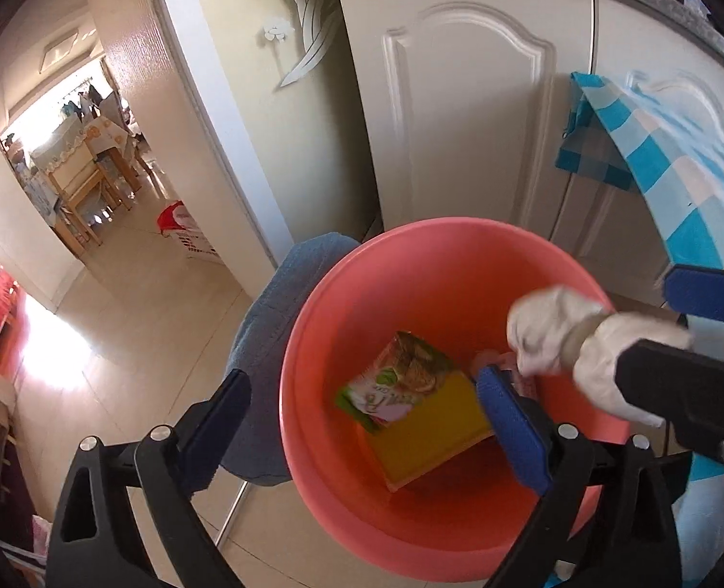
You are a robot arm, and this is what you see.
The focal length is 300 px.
[request] Estimate how far the spot at <504, 278> lies from the spot at <479, 294> in the physical scene.
[reply] Roughly 0.033 metres in a straight line.
[request] Estimate how far the spot at <489, 394> lies from the spot at <161, 291> in the physical scene.
[reply] Roughly 1.277 metres in a straight line.
[request] Estimate how far the spot at <301, 384> lies from the spot at <566, 430> in the physical scene.
[reply] Roughly 0.134 metres in a straight line.
